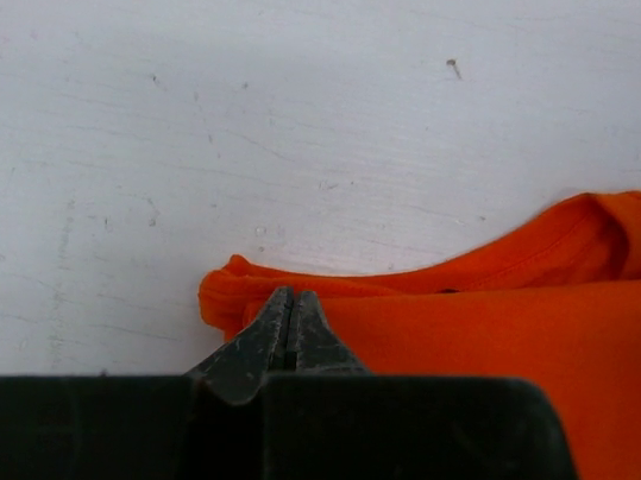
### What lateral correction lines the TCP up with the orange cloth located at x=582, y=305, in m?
0.103 meters to the right

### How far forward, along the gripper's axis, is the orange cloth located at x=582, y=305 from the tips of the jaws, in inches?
approximately 0.4 inches

